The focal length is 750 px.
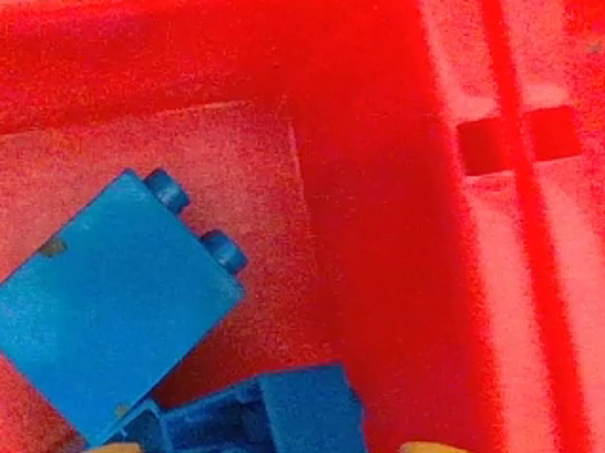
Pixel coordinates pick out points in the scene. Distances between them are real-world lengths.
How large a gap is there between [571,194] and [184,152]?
89 mm

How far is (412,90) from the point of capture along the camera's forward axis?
0.104 meters

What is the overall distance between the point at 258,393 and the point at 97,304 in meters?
0.032

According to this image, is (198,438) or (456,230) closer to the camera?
(456,230)

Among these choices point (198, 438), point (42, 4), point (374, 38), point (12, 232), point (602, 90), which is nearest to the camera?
point (42, 4)

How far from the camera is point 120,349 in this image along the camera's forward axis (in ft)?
0.421

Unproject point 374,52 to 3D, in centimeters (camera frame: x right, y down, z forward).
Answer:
(1.1, -2.7, 11.4)

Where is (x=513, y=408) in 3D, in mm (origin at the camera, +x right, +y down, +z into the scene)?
(27, 23, 98)

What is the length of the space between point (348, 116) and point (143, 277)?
0.046m

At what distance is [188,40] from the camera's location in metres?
0.113

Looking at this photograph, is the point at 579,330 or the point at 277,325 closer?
the point at 579,330

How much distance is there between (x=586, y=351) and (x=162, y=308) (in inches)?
2.71

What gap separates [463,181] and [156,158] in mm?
84

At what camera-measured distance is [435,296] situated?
0.360 feet

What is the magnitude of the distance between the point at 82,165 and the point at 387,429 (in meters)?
0.083

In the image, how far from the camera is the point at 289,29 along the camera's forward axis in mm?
118

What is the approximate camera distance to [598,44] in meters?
0.186

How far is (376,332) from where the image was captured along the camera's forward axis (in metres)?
0.137

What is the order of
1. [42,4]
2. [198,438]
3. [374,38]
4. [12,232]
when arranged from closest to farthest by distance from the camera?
[42,4] → [374,38] → [198,438] → [12,232]

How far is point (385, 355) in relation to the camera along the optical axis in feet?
0.443

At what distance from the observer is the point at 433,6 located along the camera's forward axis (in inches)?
3.83

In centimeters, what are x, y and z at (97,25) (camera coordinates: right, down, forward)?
(-2.7, -2.7, 9.7)
